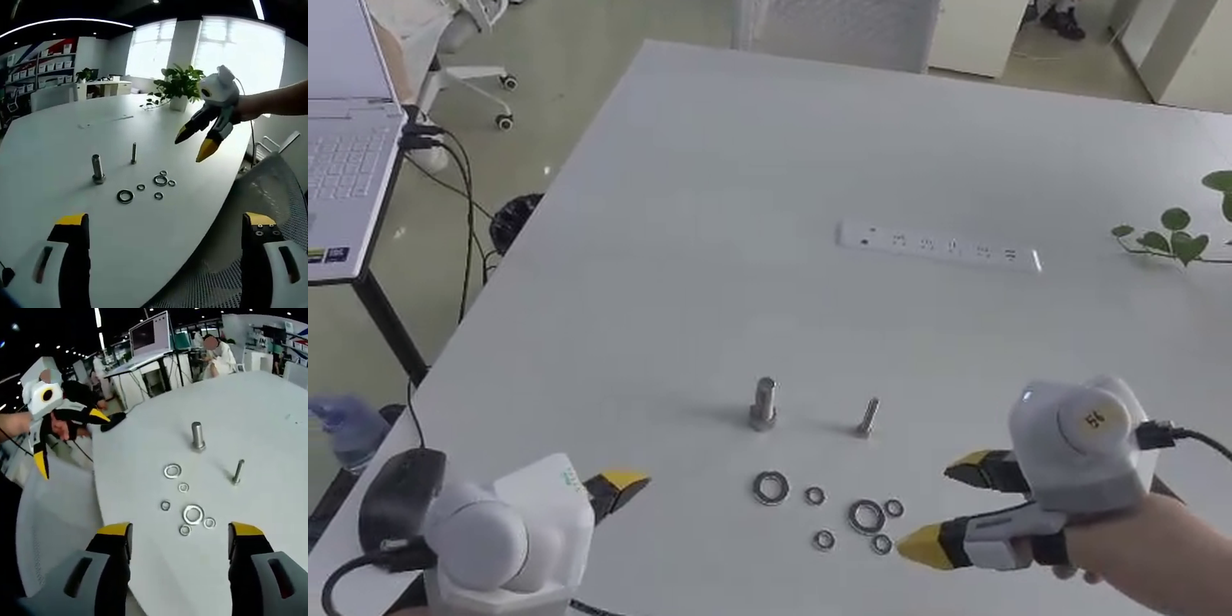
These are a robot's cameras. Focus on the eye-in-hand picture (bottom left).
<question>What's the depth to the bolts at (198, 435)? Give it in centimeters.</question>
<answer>Looks like 24.6 cm.</answer>
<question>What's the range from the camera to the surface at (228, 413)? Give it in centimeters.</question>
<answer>Somewhere near 33.7 cm.</answer>
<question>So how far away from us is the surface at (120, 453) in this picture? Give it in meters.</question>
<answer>0.356 m or so.</answer>
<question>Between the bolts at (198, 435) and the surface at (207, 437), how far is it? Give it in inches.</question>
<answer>Around 2.6 in, point to point.</answer>
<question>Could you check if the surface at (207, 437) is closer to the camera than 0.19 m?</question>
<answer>no</answer>
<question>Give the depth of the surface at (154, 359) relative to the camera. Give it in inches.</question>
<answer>Estimated at 18.8 in.</answer>
